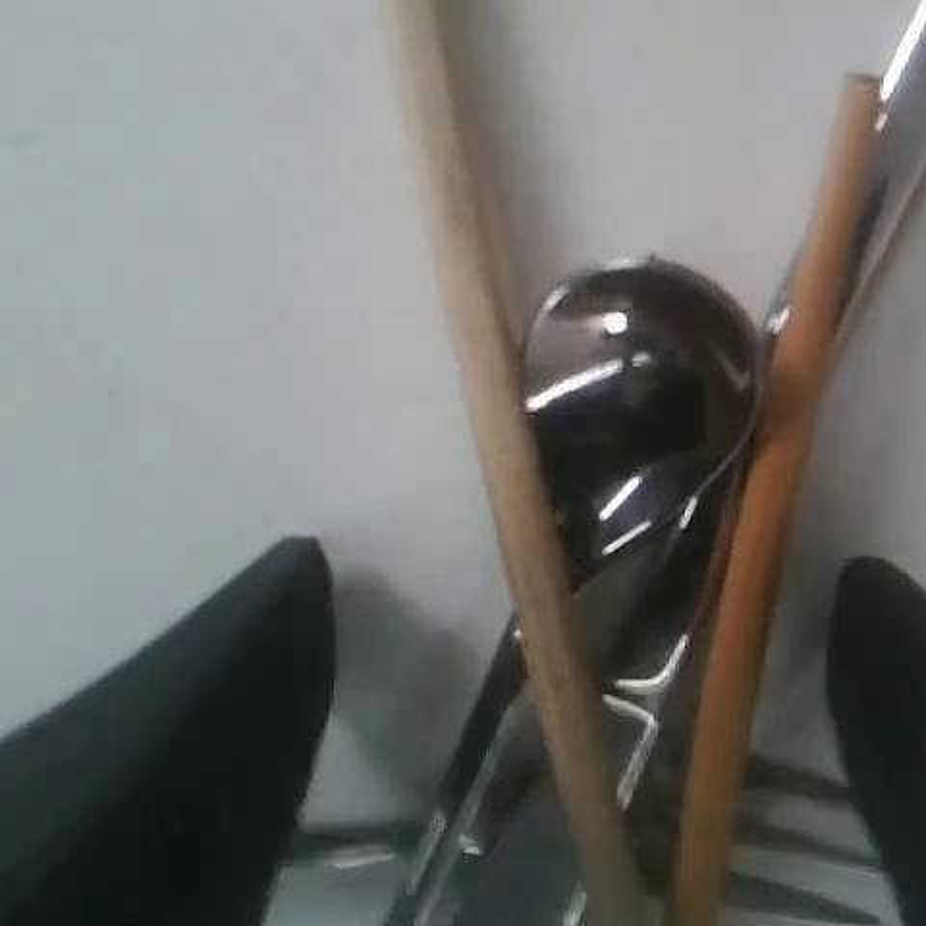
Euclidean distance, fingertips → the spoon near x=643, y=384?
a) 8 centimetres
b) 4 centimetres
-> b
